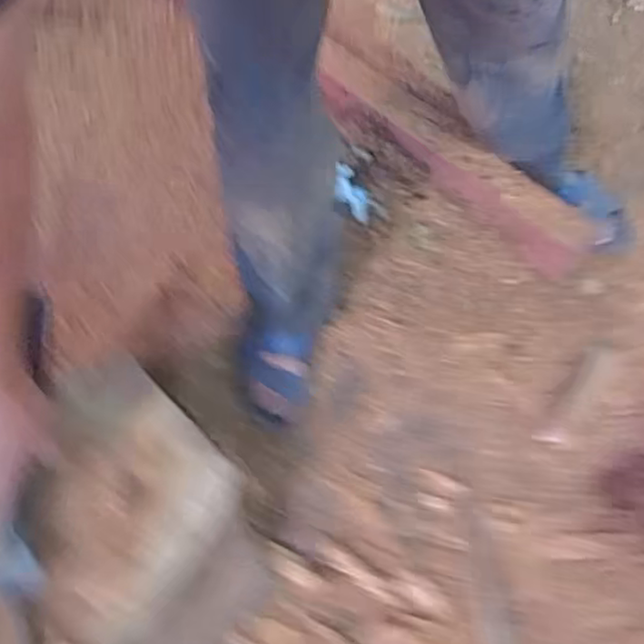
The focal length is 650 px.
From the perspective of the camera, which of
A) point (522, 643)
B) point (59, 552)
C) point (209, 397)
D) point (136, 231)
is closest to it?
point (59, 552)

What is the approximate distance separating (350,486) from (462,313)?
30.3 cm

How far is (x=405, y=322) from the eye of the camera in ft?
3.203

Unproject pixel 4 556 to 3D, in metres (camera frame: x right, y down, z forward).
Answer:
(-0.288, 0.207, 0.609)

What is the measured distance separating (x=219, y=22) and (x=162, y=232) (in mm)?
578

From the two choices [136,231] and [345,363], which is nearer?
[345,363]

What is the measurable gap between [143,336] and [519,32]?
0.650m

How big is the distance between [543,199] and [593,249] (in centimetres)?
13.0

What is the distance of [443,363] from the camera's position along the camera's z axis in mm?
946

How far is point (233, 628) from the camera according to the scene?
2.605 feet

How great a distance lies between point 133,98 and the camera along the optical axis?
1.179 m

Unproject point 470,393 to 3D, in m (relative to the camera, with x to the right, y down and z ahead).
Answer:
(0.203, 0.092, 0.928)

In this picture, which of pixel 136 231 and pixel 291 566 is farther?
pixel 136 231

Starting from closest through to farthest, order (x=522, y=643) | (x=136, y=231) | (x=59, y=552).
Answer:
(x=59, y=552) < (x=522, y=643) < (x=136, y=231)

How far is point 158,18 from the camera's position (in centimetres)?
128.0

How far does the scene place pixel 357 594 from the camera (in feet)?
2.653

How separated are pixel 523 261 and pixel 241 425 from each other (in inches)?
19.29

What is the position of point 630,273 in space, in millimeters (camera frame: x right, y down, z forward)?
(479, -82, 1027)

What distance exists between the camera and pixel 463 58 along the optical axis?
0.826 meters

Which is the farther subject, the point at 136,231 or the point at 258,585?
the point at 136,231

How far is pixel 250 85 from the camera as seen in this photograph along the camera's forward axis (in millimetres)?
552

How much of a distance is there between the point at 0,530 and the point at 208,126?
78.1 centimetres

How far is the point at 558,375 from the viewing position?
3.083 ft
